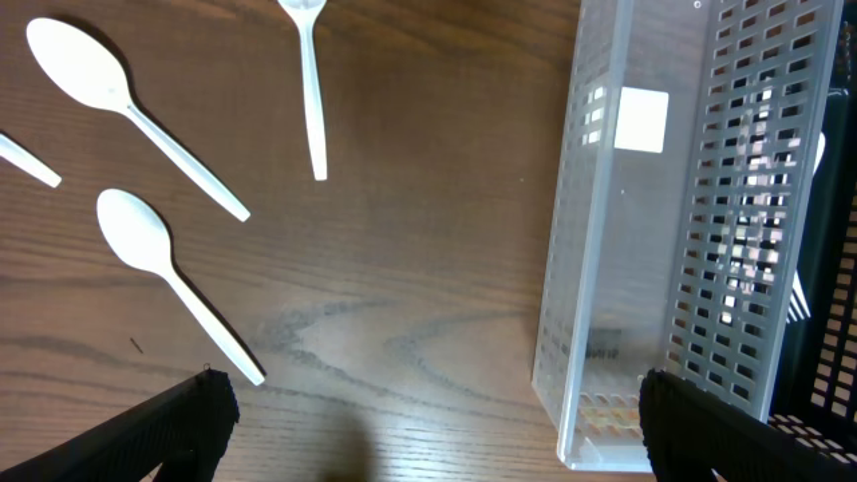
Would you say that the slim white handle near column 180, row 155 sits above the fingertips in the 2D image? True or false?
True.
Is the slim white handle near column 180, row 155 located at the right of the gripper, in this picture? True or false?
False.
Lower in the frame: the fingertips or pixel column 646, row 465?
Pixel column 646, row 465.
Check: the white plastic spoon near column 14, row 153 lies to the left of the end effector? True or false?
True.
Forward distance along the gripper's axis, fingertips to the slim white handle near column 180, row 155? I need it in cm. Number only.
21.8
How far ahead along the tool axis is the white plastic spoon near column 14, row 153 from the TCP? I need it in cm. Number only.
20.6
